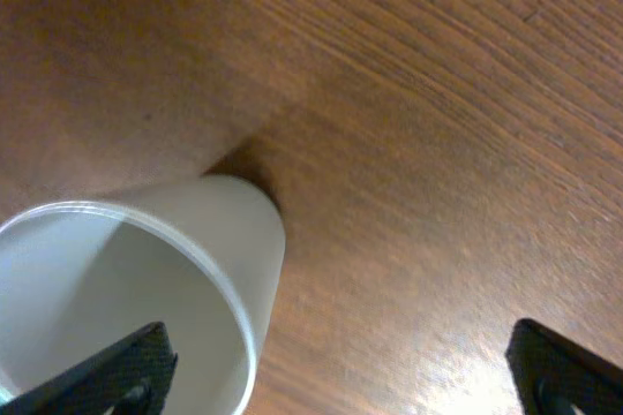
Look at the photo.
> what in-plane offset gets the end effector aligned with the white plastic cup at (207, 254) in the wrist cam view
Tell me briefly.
Approximately 3.4 cm to the left and 2.0 cm up.
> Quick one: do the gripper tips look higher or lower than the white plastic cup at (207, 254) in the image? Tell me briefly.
The gripper tips are lower in the image.
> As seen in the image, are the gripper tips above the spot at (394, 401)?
Yes.
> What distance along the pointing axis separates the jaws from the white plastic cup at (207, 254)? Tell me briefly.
0.9 cm.
